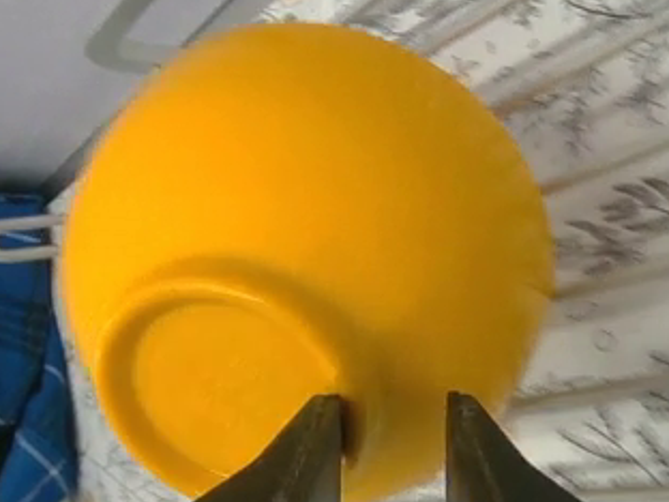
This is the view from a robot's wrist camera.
- Checking: how far is the spot at (552, 161) from my camera right now?
- 9.6in, roughly.
- 20in — is the spot at (637, 415) closer than that to the camera?
- Yes.
- hey which is further back, the spot at (271, 490) or the spot at (209, 277)
- The more distant is the spot at (209, 277).
